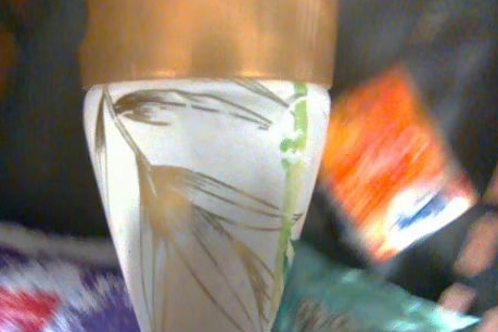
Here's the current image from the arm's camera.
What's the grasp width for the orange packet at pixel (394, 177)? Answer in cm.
5.2 centimeters
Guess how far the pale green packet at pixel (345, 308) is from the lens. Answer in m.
0.162 meters
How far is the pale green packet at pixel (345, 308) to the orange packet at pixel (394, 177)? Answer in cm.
6.4 centimeters
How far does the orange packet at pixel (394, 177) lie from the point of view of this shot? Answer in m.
0.154 meters
